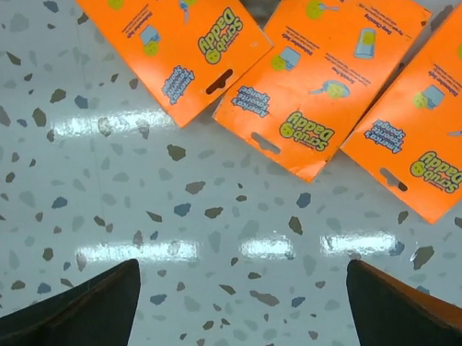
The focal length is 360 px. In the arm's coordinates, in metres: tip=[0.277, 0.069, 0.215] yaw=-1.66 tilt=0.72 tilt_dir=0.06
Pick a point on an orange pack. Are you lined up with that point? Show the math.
Orange pack: pixel (188, 47)
Going straight down, the gripper lands at: (273, 209)
Gap right in the image ≈ -0.068 m
Gap up in the image ≈ 0.138 m
Image right, in the arm's axes = (cos(yaw), sin(yaw)) = (cos(-1.66), sin(-1.66)) = (-0.089, -0.996)
Image up, in the arm's axes = (-sin(yaw), cos(yaw)) = (0.996, -0.089)
Move = gap right × image right + gap up × image up = -0.068 × (-0.089, -0.996) + 0.138 × (0.996, -0.089) = (0.144, 0.055) m
New position = tip + move = (0.277, 0.069) + (0.144, 0.055) = (0.421, 0.124) m
Distance to move = √(0.144² + 0.055²) = 0.154 m
Lined up (within 0.02 m)? 0.154 ≥ 0.02, so no
